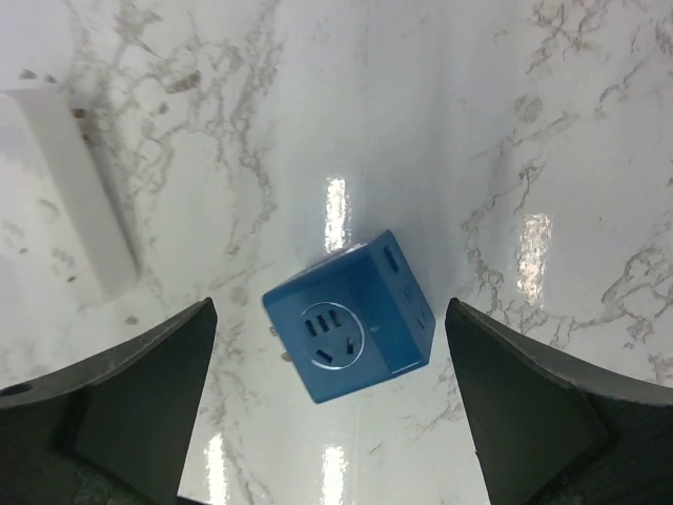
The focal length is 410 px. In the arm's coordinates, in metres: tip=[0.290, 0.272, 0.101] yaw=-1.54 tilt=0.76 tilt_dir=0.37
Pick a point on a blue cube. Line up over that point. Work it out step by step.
Blue cube: pixel (351, 318)
Spot straight below the gripper: (351, 290)
Gap right in the picture ~ 0.001 m
Gap up in the picture ~ -0.012 m
Picture right, in the arm's axes = (cos(yaw), sin(yaw)) = (cos(-1.54), sin(-1.54)) = (0.031, -1.000)
Picture up, in the arm's axes = (-sin(yaw), cos(yaw)) = (1.000, 0.031)
Move = gap right * picture right + gap up * picture up = 0.001 * (0.031, -1.000) + (-0.012) * (1.000, 0.031) = (-0.012, -0.001) m
Goal = tip + move = (0.290, 0.272) + (-0.012, -0.001) = (0.278, 0.271) m
Distance to move = sqrt((-0.012)**2 + (-0.001)**2) = 0.012 m
Lined up before moving (within 0.02 m)? 0.012 < 0.02, so yes
